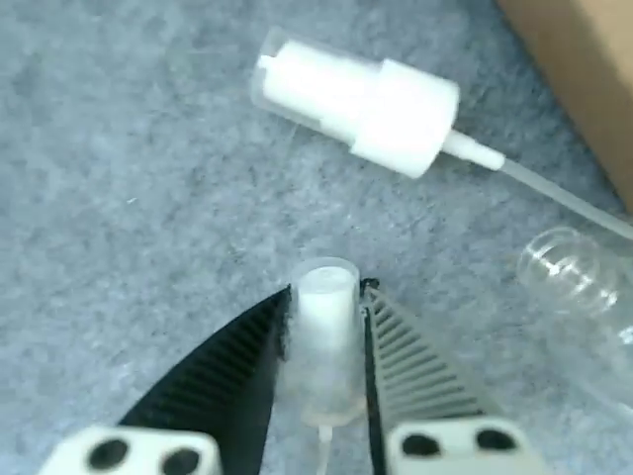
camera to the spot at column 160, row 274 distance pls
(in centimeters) ~13.3 cm
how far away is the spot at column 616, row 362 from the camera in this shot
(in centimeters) ~14.3 cm
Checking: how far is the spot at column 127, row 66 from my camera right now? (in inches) ~4.2 in
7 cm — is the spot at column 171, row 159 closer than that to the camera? no
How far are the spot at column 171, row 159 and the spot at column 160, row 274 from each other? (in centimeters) ~3.6 cm
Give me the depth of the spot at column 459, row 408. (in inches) ~3.3 in
